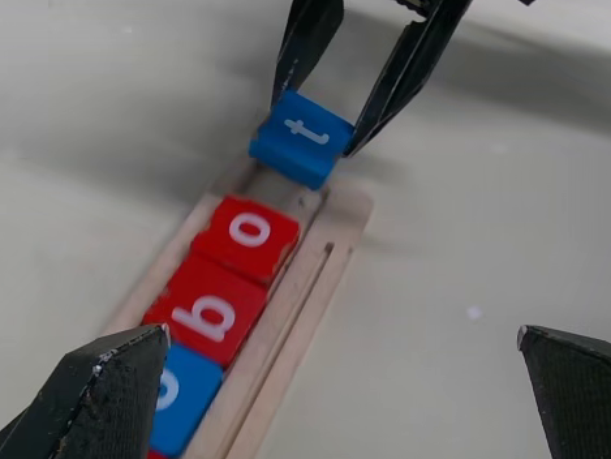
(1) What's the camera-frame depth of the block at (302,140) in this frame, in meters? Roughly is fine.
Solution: 0.19 m
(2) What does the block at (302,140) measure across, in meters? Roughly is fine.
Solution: 0.03 m
